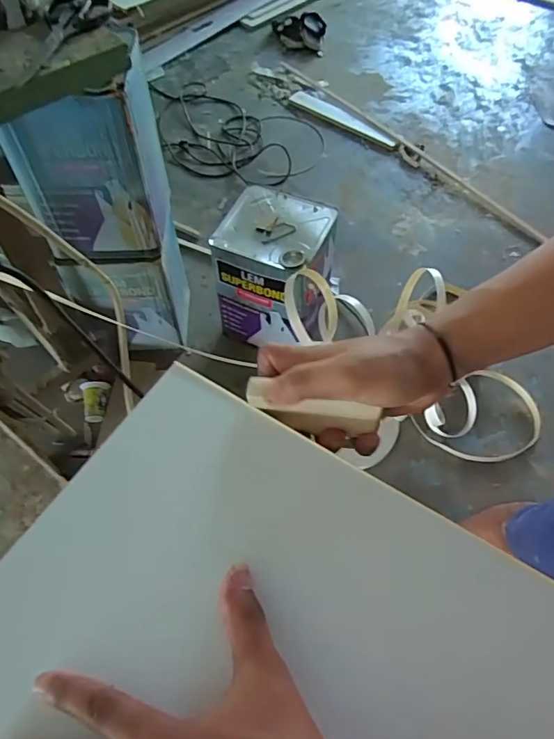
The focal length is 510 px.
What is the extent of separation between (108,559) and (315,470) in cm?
13.8

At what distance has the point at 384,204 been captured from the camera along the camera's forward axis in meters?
1.734

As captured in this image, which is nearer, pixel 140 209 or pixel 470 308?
pixel 470 308

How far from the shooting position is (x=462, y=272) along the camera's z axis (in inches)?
61.10

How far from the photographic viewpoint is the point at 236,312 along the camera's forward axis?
1319 millimetres

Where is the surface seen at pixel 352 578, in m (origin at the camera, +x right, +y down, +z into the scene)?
(0.045, 0.124, 0.301)

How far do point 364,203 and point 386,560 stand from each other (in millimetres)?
1604

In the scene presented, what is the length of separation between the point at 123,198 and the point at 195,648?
0.883 m

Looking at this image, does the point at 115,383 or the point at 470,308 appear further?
the point at 115,383

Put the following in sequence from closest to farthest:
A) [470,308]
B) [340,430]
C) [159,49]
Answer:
[470,308] < [340,430] < [159,49]

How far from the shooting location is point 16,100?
0.536 metres

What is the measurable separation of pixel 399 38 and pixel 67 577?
2740 millimetres

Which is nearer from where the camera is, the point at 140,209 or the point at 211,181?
the point at 140,209

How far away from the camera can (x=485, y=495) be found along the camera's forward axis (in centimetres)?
119.9

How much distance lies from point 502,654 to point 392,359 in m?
0.174

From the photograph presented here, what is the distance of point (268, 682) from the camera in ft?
0.806

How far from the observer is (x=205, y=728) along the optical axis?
0.232 m

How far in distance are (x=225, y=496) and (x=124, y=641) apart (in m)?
0.098

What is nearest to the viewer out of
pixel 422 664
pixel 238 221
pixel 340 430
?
pixel 422 664

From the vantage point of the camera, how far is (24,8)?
0.589m

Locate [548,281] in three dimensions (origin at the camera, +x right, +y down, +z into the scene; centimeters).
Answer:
(17.0, -5.5, 31.7)

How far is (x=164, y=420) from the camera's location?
344 mm

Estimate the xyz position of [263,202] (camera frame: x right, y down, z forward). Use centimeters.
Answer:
(-3.2, -39.5, 120.4)
